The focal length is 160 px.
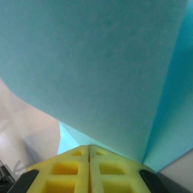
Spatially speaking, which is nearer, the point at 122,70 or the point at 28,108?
the point at 122,70

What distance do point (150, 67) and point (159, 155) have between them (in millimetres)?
37

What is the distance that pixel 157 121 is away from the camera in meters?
0.068

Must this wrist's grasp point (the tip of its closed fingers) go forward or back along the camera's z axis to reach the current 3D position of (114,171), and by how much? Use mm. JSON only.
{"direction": "back", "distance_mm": 20}

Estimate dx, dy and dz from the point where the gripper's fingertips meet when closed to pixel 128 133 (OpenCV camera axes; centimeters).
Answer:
(2.0, -1.5, -1.5)

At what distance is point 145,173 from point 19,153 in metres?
0.242

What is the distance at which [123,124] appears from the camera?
0.258ft

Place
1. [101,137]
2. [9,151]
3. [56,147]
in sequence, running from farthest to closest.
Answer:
[9,151], [56,147], [101,137]

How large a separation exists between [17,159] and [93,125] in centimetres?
24.4

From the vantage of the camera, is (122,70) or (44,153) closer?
(122,70)

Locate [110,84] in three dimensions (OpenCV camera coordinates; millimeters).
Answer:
(7, -6, 74)

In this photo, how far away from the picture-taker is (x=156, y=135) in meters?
0.070

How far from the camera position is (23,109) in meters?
0.170

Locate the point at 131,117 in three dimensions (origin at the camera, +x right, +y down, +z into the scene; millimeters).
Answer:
(16, 10, 75)

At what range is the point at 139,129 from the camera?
7.5 centimetres

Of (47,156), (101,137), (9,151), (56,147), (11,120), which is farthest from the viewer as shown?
(9,151)

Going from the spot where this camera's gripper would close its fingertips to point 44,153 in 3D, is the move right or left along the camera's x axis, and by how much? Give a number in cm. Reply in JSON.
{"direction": "left", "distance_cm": 4.9}

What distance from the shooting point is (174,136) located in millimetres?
62

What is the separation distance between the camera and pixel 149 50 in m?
0.061

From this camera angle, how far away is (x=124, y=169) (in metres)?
0.069

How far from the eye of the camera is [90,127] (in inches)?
3.64

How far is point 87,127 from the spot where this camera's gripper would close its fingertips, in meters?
0.015

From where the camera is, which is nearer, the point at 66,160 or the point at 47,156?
the point at 66,160

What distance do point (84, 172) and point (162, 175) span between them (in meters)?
0.031

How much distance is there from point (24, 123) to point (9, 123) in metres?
0.074

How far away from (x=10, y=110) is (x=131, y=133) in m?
0.191

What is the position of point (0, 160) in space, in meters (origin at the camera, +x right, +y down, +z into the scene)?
(-0.298, 0.199, 0.469)
